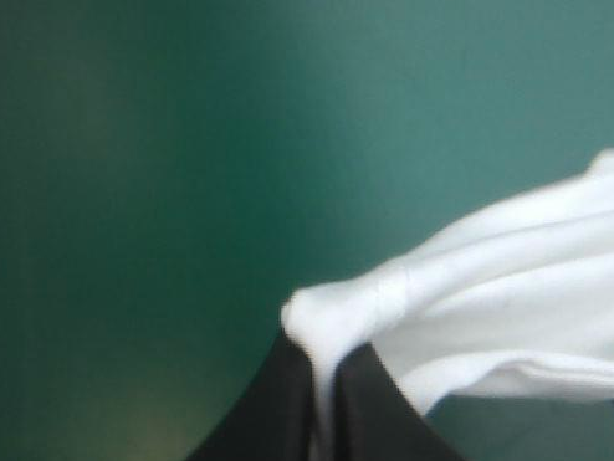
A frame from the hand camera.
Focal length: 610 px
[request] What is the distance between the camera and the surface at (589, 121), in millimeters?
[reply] Roughly 341mm.
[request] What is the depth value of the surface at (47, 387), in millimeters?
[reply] The surface at (47, 387) sits about 374mm away.
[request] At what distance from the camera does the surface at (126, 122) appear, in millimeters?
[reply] The depth is 387mm.
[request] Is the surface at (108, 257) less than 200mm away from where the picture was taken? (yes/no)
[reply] no
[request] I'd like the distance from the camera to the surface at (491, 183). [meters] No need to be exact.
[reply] Somewhere near 0.35m.
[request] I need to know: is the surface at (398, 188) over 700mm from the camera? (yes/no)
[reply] no
